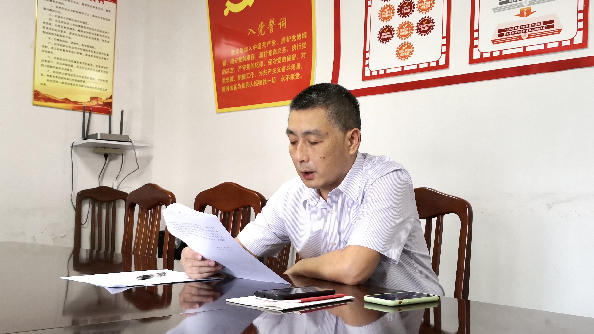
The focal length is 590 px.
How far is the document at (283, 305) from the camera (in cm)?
114.9
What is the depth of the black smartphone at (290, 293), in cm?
115.8
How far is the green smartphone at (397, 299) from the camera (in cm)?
118.9
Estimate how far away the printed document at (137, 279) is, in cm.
141.7
